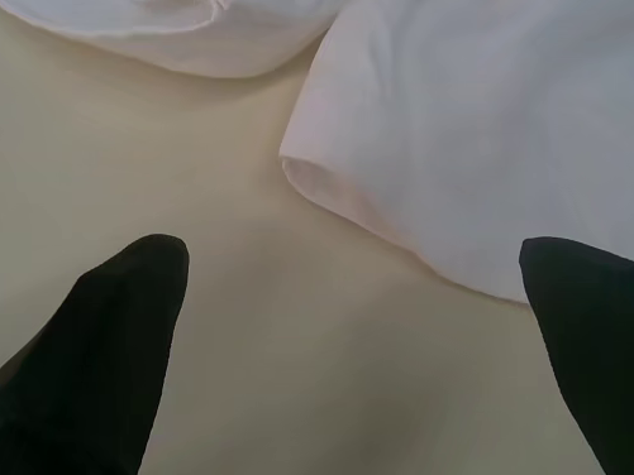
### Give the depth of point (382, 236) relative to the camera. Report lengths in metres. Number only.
0.148

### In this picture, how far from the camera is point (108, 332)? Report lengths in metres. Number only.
0.066

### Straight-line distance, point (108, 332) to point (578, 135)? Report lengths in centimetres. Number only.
16.6

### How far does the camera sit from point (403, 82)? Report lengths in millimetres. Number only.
155

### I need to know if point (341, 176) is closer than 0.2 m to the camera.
yes

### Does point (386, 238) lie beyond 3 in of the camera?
yes

